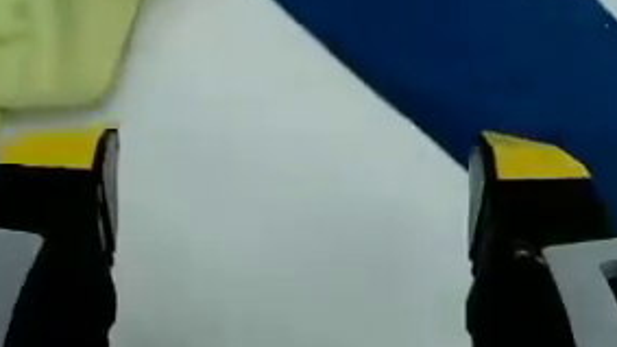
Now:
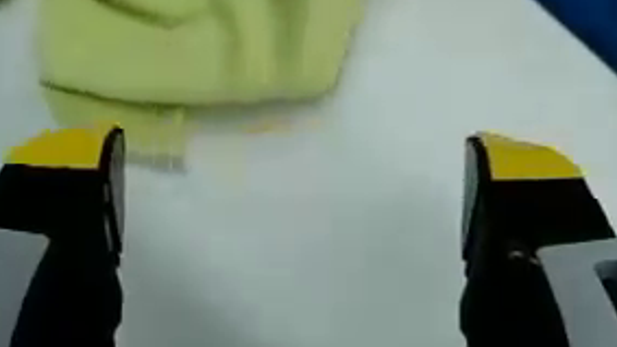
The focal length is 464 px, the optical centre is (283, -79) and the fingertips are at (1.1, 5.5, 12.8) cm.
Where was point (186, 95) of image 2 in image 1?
[4, 102]
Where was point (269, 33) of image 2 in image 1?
[57, 52]
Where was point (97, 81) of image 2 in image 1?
out of view
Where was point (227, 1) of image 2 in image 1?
[34, 24]
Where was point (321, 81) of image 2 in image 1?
[92, 92]
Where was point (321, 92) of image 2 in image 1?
[94, 101]
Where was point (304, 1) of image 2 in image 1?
[79, 25]
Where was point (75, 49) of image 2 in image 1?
out of view
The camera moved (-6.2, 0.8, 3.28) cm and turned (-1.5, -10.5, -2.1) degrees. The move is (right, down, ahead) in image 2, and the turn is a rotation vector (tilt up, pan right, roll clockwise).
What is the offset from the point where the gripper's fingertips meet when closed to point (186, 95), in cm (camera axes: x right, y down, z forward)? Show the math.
Match in image 1: (4, 102)
Lens distortion: too large to triangulate
Depth by eye ≈ 16.2 cm
Right of the camera ≈ -3.6 cm
Down from the camera ≈ 6.5 cm
From the fingertips = (right, down, depth) - fingertips = (-3.6, 6.5, 16.2) - (1.1, 5.5, 12.8) = (-4.7, 1.0, 3.4) cm
Between the fingers? no
